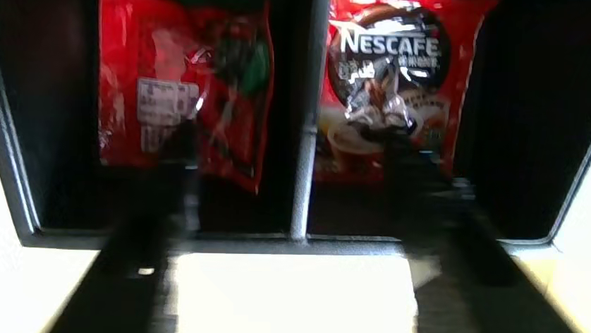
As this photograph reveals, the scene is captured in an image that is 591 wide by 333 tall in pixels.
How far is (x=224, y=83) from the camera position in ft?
0.465

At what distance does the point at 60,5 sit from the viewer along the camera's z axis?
122 millimetres

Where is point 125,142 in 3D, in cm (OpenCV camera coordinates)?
(-5.8, -0.8, 15.0)

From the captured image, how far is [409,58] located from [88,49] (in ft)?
0.339

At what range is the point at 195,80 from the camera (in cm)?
14.2

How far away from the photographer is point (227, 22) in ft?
0.457

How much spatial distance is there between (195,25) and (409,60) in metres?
0.069

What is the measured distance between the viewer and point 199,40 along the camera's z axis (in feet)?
0.456

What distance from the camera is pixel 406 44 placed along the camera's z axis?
0.490ft

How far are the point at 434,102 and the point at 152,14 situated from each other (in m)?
0.097

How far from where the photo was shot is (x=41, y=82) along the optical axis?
0.116 metres

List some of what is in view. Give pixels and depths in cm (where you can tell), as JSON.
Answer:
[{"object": "red Nescafe packet", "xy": [396, 72], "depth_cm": 15.2}, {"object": "divider", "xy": [305, 85]}]

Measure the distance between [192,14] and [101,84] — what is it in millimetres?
38

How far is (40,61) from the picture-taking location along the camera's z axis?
0.378ft

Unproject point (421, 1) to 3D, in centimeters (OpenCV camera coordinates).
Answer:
(3.9, -5.2, 14.6)
